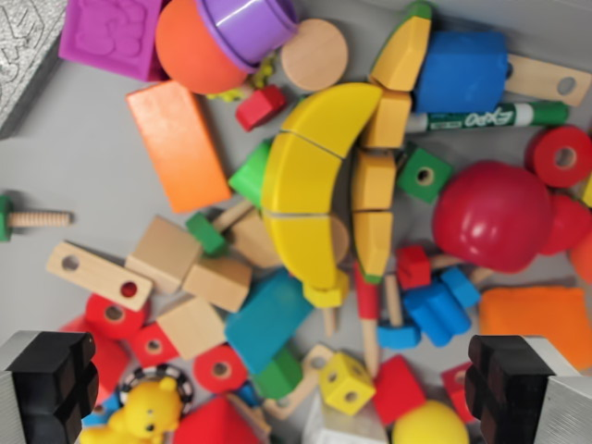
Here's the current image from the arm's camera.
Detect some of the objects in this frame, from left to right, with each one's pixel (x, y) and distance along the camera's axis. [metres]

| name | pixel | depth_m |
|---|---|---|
| wooden strip with holes | [68, 262] | 0.382 |
| purple square block | [117, 36] | 0.291 |
| yellow bear figurine | [152, 409] | 0.376 |
| orange rectangular block | [175, 132] | 0.336 |
| purple toy cup | [247, 30] | 0.267 |
| wooden strip with holes | [254, 417] | 0.395 |
| teal rectangular block | [275, 308] | 0.363 |
| wooden strip with holes | [281, 409] | 0.411 |
| round wooden disc | [316, 58] | 0.298 |
| yellow cube with holes | [335, 297] | 0.357 |
| round wooden disc | [340, 235] | 0.332 |
| yellow cube with holes | [346, 386] | 0.370 |
| red toy apple | [496, 215] | 0.301 |
| green expo marker | [536, 113] | 0.332 |
| wooden strip with holes | [540, 80] | 0.337 |
| orange rectangular block | [556, 314] | 0.360 |
| red toy apple | [572, 220] | 0.329 |

